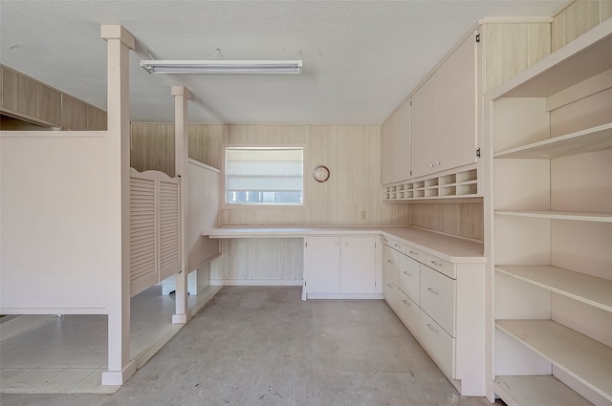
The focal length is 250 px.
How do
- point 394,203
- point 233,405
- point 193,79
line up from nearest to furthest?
point 233,405, point 193,79, point 394,203

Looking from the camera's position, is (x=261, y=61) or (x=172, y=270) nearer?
(x=261, y=61)

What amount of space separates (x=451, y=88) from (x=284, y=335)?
8.41 feet

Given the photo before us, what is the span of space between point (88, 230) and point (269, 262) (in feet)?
8.07

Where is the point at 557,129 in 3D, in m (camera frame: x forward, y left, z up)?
(1.54, -1.53, 0.45)

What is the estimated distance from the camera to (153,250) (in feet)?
7.20

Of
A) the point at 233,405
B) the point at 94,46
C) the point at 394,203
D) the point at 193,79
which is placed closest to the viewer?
the point at 233,405

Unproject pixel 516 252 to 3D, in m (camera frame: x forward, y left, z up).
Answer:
(1.60, -1.33, -0.31)

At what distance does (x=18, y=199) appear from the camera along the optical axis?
1734mm

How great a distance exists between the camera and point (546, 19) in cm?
162

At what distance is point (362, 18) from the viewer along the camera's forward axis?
1626 mm

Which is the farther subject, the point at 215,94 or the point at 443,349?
the point at 215,94

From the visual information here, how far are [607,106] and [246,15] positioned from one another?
6.81ft

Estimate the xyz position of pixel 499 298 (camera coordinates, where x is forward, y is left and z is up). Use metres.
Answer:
(1.60, -1.23, -0.61)

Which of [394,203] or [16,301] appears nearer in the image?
[16,301]

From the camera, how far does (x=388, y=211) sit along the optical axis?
3.91 m

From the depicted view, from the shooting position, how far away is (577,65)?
4.02ft

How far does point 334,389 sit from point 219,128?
142 inches

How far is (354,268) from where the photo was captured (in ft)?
10.6

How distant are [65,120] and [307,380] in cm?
372

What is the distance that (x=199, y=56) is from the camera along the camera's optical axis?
2.09 meters

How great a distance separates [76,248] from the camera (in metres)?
1.76

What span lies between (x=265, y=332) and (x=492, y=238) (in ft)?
6.82
